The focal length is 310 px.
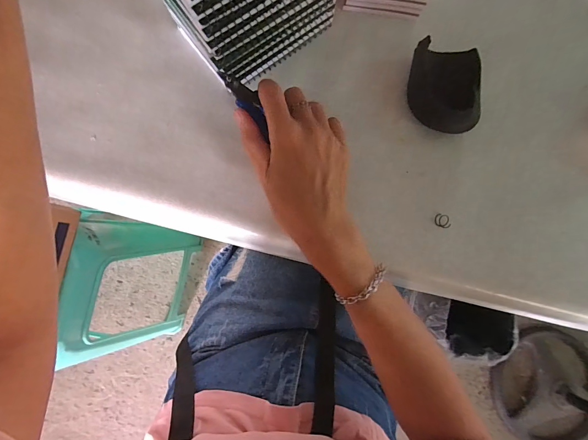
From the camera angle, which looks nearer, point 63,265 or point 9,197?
point 9,197

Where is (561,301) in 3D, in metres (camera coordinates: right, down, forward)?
(0.252, 0.077, 0.293)

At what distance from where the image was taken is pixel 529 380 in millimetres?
1035

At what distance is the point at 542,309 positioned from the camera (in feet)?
0.977

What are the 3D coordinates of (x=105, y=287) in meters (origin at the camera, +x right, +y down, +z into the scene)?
(-0.617, 0.221, 1.023)

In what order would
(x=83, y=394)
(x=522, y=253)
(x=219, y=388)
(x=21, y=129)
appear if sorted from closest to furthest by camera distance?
1. (x=21, y=129)
2. (x=522, y=253)
3. (x=219, y=388)
4. (x=83, y=394)

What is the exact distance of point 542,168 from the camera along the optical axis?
31.0 centimetres

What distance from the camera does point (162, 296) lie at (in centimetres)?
104.6

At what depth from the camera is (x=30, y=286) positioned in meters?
0.177

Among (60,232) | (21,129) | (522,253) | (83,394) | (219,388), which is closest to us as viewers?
(21,129)

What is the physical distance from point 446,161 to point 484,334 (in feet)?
2.315

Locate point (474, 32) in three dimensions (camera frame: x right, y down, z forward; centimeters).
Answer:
(18.8, -19.6, 32.5)

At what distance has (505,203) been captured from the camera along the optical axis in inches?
12.05

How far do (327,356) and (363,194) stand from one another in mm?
199

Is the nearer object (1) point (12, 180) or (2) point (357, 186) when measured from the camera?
(1) point (12, 180)

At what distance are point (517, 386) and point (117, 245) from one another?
1.302 metres

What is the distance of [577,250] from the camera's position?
0.304m

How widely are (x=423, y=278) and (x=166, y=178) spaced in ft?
0.866

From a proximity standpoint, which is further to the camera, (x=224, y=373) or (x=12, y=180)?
(x=224, y=373)

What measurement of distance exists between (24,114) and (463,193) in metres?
0.337

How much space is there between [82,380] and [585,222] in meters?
1.276

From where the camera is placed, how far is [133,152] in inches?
11.74

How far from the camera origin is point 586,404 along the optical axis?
89.9cm
